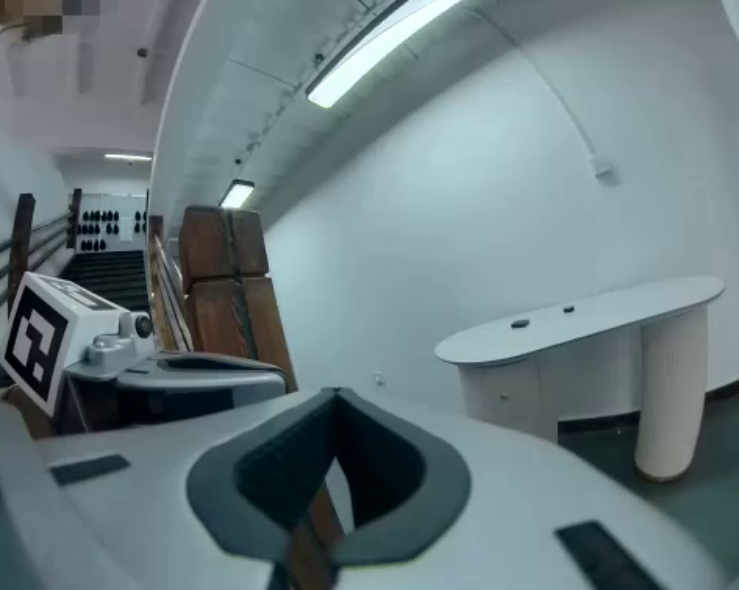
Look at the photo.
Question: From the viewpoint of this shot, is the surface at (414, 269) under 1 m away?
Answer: No.

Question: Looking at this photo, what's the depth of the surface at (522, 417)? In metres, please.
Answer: Approximately 0.80 m.

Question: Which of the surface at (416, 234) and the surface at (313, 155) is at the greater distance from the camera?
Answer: The surface at (313, 155).

